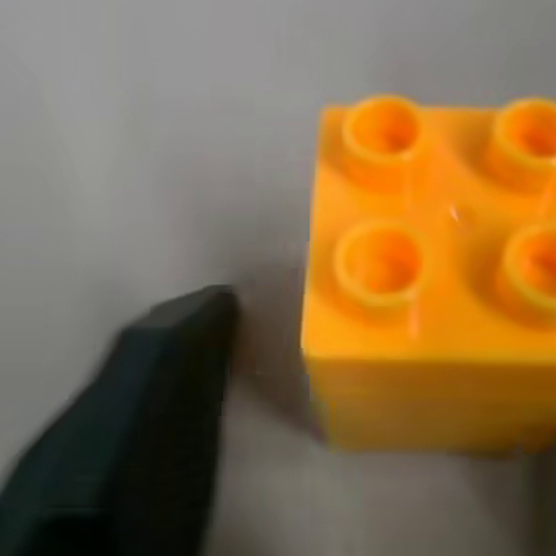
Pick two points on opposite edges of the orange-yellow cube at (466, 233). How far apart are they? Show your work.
True size ≈ 4.4 cm
Edge pixels: (463, 448), (468, 108)
Size in the image = √((468 - 463)² + (448 - 108)²) = 340 px
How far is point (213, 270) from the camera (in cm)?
10.5
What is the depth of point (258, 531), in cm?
8.7
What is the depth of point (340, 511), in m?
0.089
